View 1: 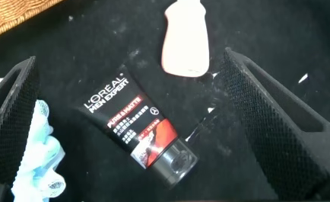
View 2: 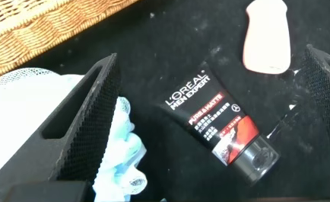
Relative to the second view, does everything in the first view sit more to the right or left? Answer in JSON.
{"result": "left"}
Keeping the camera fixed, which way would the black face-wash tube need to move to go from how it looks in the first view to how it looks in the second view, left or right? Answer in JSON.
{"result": "right"}
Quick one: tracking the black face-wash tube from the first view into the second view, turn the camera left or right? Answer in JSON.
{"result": "right"}
